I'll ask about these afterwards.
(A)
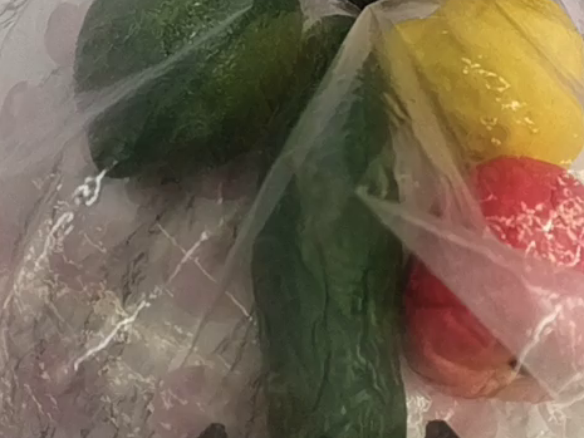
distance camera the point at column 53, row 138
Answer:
14.1 centimeters
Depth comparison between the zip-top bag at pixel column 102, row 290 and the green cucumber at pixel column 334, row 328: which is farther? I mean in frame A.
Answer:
the zip-top bag
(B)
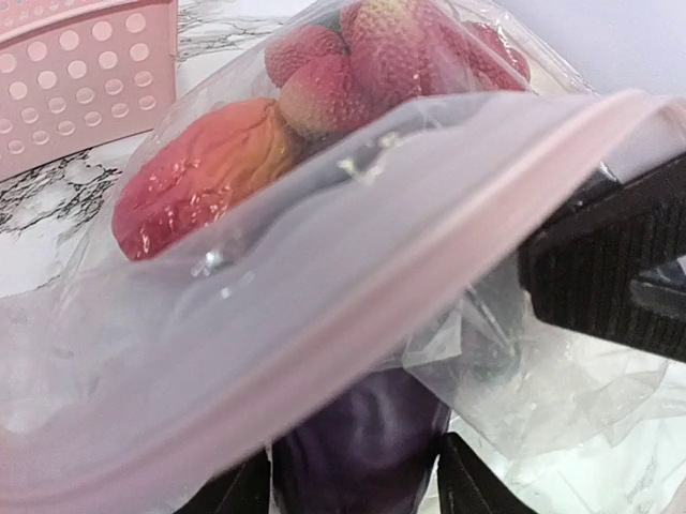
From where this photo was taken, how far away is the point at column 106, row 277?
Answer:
12.9 centimeters
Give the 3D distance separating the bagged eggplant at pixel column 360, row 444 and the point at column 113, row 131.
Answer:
18.5 centimeters
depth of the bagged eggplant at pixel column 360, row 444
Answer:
7.8 centimeters
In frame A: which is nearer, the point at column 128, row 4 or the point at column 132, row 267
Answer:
the point at column 128, row 4
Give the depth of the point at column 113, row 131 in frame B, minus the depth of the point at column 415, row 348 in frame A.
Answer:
5.5 centimeters
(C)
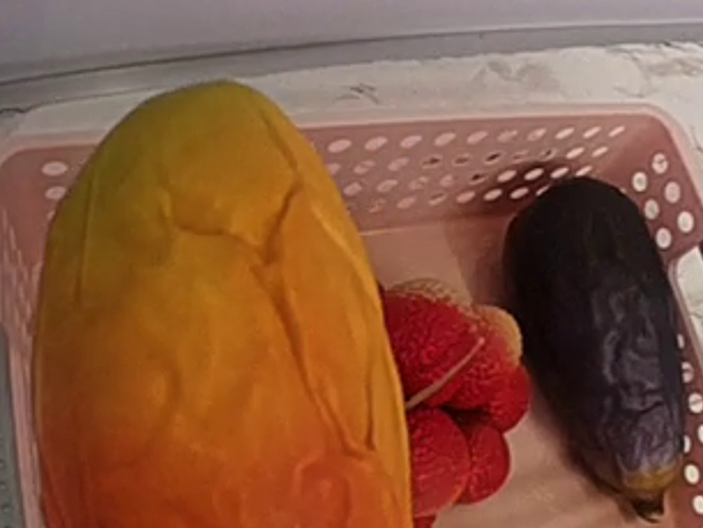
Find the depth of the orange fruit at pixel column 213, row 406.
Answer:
7.5 centimeters
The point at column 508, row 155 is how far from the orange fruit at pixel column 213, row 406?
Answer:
27.2 centimeters
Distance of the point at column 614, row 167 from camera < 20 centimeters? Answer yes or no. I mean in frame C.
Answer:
no
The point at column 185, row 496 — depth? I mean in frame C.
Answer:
7.3 centimeters
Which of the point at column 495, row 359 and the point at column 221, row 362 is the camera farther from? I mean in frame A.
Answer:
the point at column 221, row 362
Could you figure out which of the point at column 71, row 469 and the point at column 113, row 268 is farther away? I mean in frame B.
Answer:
the point at column 113, row 268
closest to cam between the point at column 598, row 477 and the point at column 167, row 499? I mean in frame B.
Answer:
the point at column 167, row 499
